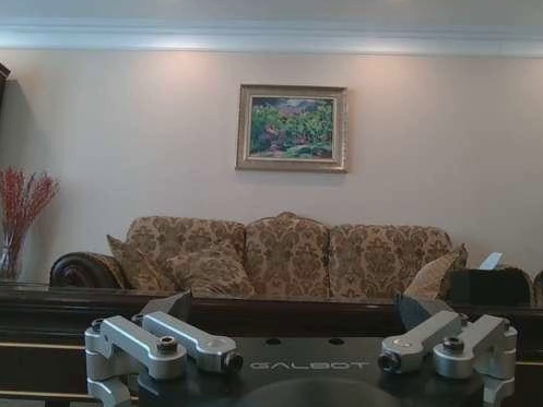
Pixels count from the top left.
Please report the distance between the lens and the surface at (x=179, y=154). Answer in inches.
The surface at (x=179, y=154) is at a depth of 122 in.
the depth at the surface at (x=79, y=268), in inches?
The estimated depth of the surface at (x=79, y=268) from the camera is 80 in.
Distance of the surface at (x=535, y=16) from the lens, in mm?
The depth of the surface at (x=535, y=16) is 3041 mm.
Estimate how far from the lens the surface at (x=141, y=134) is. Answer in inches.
The distance between the lens and the surface at (x=141, y=134) is 123 in.
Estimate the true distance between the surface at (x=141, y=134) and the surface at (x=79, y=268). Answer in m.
The surface at (x=79, y=268) lies at a distance from the surface at (x=141, y=134) of about 1.36 m.
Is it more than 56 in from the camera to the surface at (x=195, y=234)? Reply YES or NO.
YES
